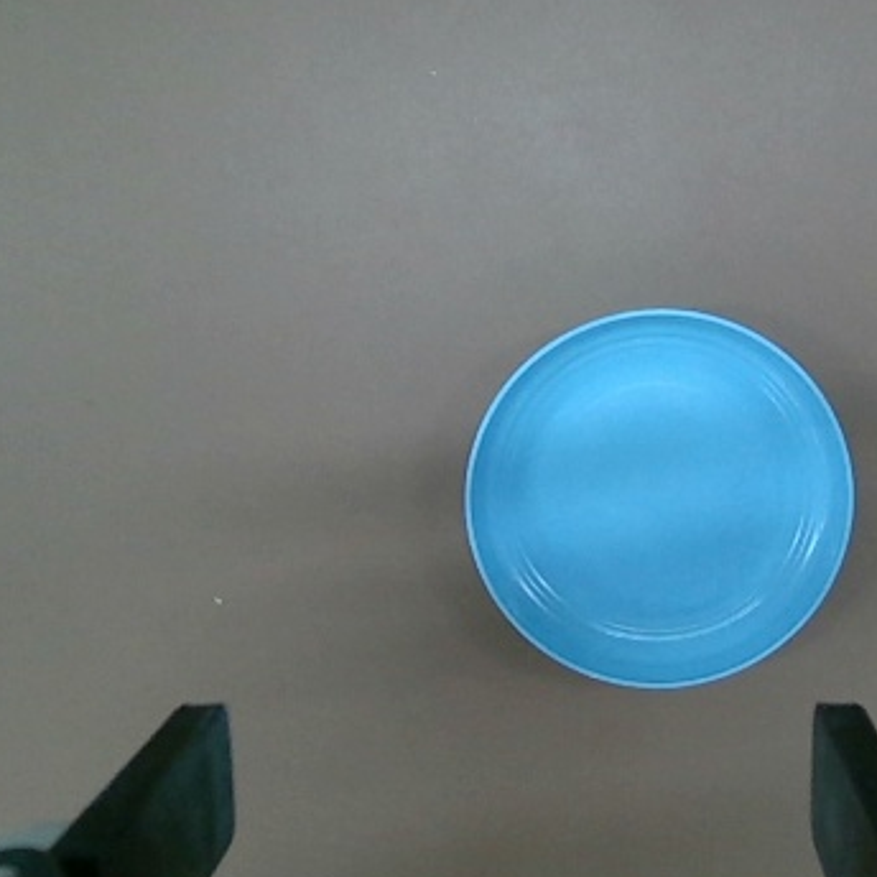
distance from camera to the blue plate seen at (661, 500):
51.9 cm
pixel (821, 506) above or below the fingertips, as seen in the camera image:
above
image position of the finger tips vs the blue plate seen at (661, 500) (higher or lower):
lower
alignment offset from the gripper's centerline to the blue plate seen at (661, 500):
right by 4.9 cm, then down by 4.7 cm
